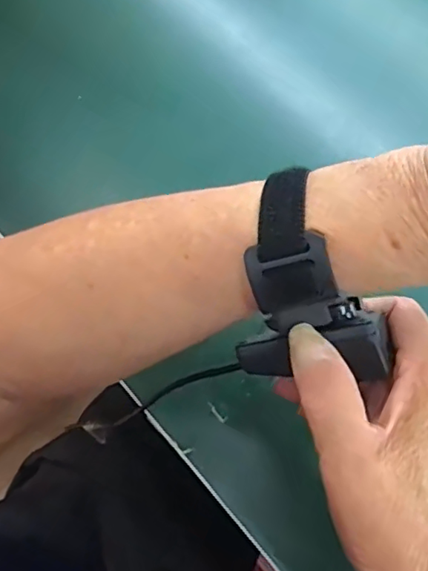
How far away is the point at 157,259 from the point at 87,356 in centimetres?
6.1

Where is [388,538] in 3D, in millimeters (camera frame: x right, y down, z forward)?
(67, 94, 225)

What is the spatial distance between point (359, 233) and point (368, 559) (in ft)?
0.409

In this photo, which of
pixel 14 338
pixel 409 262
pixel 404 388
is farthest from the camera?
pixel 14 338

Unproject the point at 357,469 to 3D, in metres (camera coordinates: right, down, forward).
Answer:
(0.056, 0.069, 0.225)

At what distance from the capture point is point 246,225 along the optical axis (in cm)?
23.8

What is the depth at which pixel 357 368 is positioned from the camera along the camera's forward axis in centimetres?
25.4

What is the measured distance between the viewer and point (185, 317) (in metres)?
0.258

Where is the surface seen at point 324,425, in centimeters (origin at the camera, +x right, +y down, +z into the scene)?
(4.5, 5.5, 23.2)

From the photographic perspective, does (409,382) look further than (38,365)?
No

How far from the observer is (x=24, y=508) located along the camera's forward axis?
1.609 feet

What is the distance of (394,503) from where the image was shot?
22.4cm

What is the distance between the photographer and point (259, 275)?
23.4cm

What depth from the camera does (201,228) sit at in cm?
24.6

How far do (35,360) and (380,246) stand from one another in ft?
0.544

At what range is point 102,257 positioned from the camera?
0.258 m

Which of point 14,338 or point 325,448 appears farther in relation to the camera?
point 14,338

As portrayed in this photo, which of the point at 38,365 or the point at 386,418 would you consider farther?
the point at 38,365

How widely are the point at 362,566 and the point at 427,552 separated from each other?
26 millimetres

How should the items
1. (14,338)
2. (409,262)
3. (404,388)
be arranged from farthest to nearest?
1. (14,338)
2. (404,388)
3. (409,262)

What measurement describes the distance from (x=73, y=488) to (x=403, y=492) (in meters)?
0.319

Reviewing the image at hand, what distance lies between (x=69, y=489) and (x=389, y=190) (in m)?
0.369

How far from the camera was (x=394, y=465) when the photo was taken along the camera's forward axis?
0.228 metres
